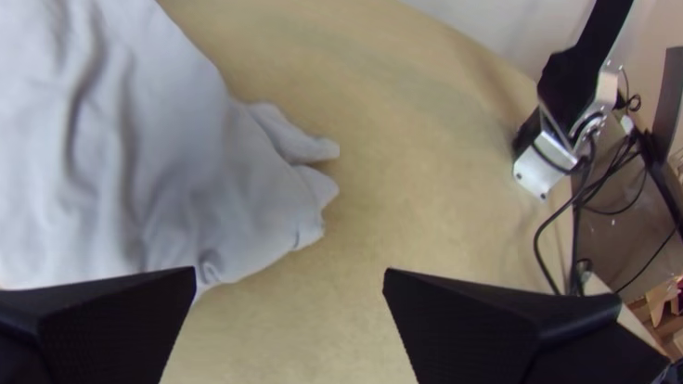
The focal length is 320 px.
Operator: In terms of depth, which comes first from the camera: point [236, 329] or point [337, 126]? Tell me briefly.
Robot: Point [236, 329], it seems.
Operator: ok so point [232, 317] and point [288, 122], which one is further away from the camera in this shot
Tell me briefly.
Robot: Point [288, 122], I'd say.
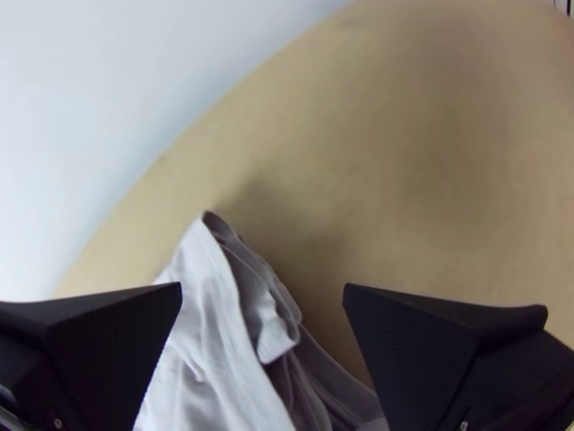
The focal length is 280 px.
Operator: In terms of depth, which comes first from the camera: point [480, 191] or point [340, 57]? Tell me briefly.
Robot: Point [480, 191], it seems.
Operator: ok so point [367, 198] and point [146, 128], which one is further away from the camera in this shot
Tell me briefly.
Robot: Point [146, 128], I'd say.
